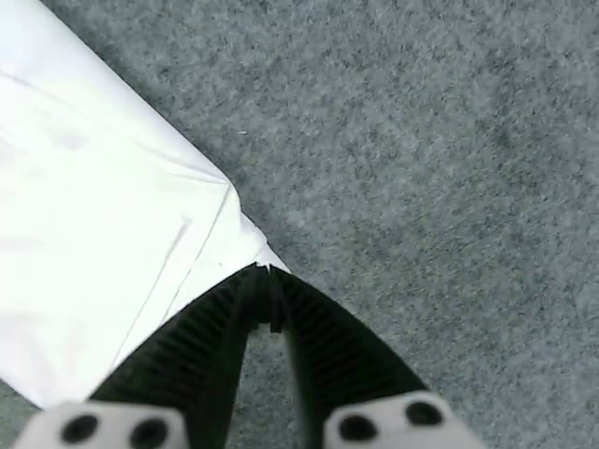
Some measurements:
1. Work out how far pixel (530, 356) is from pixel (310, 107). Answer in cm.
Best guess: 18.1 cm.
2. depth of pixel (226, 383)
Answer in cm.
Approximately 9.7 cm.
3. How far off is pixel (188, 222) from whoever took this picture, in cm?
Roughly 16.0 cm.
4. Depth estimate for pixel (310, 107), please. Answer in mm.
Pixel (310, 107) sits about 169 mm away.
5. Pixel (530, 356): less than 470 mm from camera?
yep
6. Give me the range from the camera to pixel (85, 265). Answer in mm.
It's 162 mm away.
